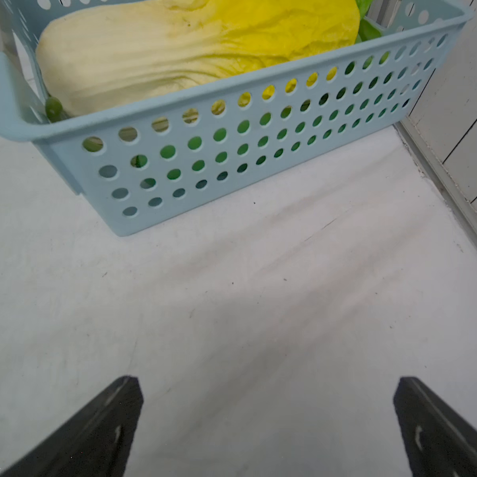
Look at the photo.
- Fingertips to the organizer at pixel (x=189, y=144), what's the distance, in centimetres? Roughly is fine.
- 12 centimetres
